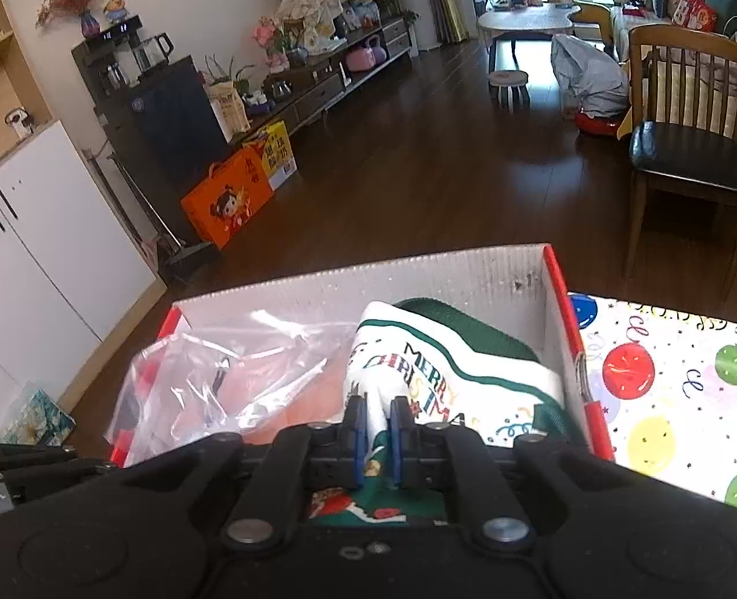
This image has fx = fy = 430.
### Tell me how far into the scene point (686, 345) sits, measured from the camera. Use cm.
28.3cm

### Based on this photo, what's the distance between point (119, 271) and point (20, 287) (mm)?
473mm

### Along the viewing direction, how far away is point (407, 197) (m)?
1.896m

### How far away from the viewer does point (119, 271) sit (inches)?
64.7in

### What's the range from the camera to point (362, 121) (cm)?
270.4cm

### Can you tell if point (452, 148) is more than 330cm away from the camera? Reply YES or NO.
NO

